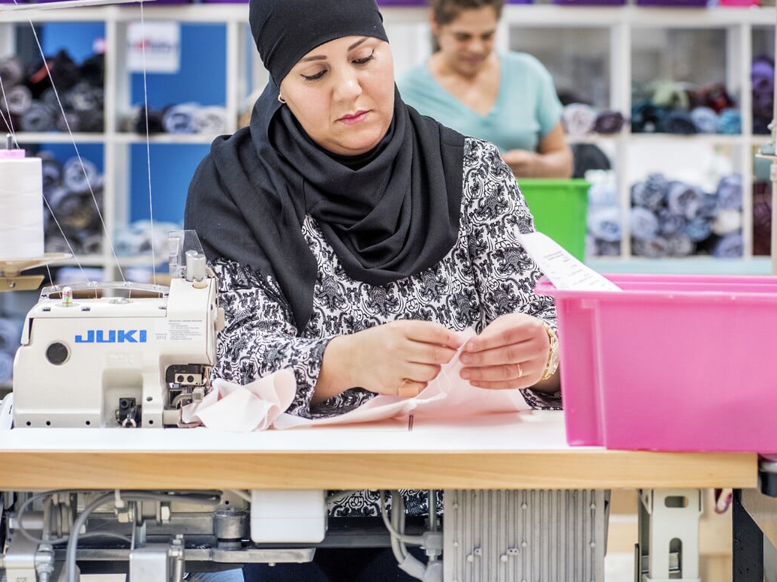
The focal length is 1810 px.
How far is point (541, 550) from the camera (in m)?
2.13
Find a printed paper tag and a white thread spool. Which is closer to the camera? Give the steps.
Printed paper tag: at (562, 265), depth ~ 215.0 cm
White thread spool: at (10, 207), depth ~ 251.7 cm
Comparison: 215.0 < 251.7
Closer to the camera: printed paper tag
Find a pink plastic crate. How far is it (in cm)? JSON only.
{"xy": [691, 361], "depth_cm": 206.0}
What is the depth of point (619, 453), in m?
2.08
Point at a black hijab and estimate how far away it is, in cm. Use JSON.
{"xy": [316, 181], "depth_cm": 258.5}
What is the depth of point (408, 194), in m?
2.62
